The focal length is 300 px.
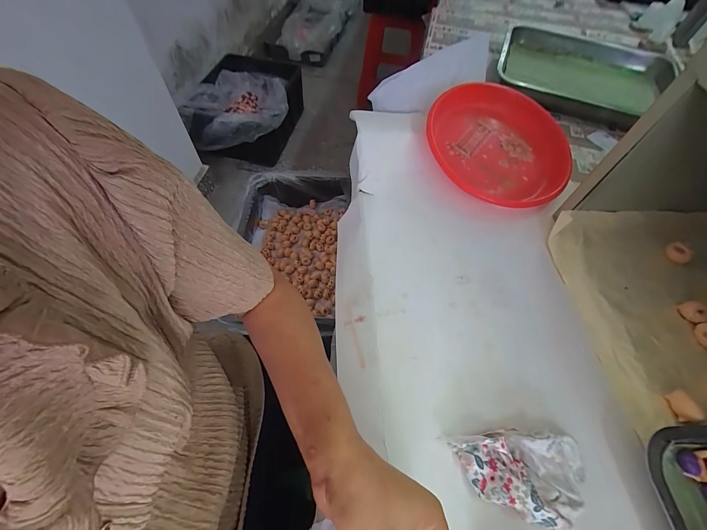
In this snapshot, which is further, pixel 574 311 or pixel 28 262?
pixel 574 311

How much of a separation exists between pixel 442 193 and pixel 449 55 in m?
0.238

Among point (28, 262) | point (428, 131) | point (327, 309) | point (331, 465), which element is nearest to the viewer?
point (28, 262)

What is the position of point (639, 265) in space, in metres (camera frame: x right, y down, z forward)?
(0.382, 0.000, 0.408)

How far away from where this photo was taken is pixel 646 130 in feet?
1.060

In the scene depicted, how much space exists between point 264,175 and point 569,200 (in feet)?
2.815

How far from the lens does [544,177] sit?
483mm

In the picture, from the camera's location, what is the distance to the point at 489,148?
496 millimetres

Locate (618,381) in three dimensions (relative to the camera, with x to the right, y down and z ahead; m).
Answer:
(0.295, 0.129, 0.339)

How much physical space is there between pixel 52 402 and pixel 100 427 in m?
0.037

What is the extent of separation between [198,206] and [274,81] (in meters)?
1.872

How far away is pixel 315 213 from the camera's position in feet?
3.478

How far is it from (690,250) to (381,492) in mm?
498

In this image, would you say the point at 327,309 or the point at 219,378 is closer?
the point at 219,378

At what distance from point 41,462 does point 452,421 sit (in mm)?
313

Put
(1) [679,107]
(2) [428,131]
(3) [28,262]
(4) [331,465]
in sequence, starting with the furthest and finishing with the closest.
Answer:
(2) [428,131]
(1) [679,107]
(4) [331,465]
(3) [28,262]

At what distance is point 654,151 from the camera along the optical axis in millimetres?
349

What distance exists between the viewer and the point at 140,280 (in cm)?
19.5

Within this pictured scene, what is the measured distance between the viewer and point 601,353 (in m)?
0.355

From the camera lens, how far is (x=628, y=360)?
348mm

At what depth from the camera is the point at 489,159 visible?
48.7 centimetres

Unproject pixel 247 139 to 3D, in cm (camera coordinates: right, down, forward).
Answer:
(-48.4, -57.0, 138.8)
